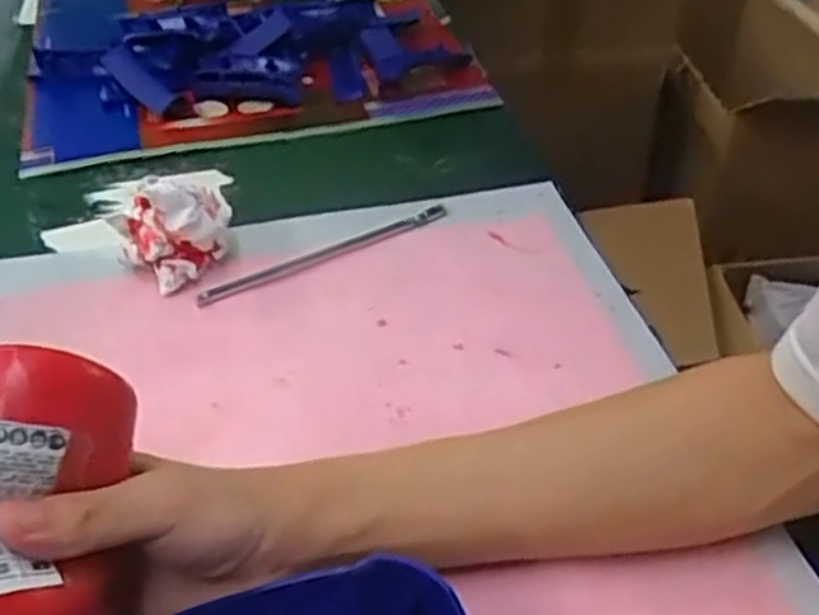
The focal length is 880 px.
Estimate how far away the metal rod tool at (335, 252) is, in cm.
55.1
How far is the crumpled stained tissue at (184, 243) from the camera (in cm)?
53.0
